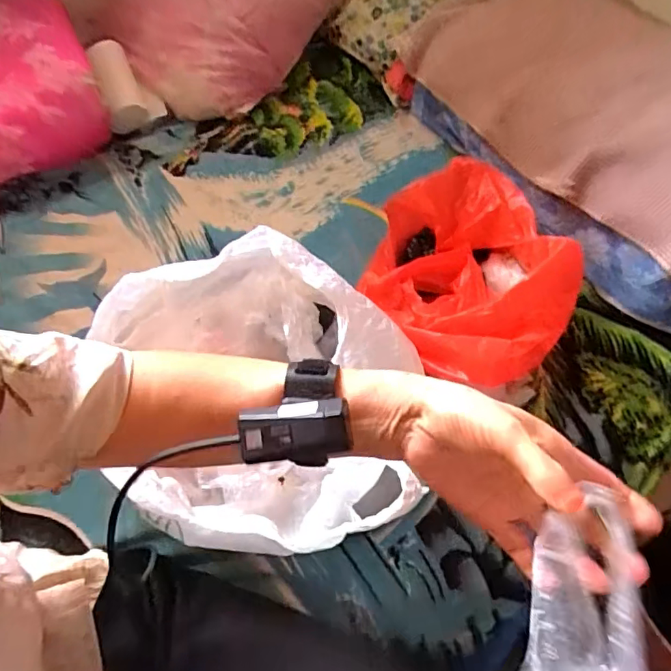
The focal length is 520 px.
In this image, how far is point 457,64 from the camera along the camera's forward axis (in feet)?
2.620

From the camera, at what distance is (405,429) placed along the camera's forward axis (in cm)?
34.5

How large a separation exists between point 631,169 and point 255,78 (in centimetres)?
59.8

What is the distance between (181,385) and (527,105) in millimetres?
646

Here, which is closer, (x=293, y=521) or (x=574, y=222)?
(x=293, y=521)

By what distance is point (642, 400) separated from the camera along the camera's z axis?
2.045 ft

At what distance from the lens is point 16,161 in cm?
82.0

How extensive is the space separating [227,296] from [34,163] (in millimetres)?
468

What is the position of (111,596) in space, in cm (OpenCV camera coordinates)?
(-18.8, 21.9, 43.5)

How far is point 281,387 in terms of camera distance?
0.358 meters

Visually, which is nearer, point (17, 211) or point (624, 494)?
point (624, 494)

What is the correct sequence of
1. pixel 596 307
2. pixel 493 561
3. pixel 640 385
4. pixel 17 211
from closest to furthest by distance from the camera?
pixel 493 561, pixel 640 385, pixel 596 307, pixel 17 211

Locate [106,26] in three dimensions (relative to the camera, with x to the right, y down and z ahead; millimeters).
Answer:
(-451, -608, 1022)

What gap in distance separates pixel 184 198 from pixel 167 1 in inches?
12.90

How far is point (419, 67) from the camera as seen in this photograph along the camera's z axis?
0.826m

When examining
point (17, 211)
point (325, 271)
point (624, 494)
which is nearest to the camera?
point (624, 494)

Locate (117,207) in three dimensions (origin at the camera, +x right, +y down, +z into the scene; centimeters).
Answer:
(-33.5, -19.7, 79.9)

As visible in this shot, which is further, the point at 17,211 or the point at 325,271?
the point at 17,211

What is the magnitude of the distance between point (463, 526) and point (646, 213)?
18.21 inches

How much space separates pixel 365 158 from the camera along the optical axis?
85.3 cm

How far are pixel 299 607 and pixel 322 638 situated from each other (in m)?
0.036

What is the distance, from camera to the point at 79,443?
1.104 feet

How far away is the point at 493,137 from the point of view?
2.530 feet
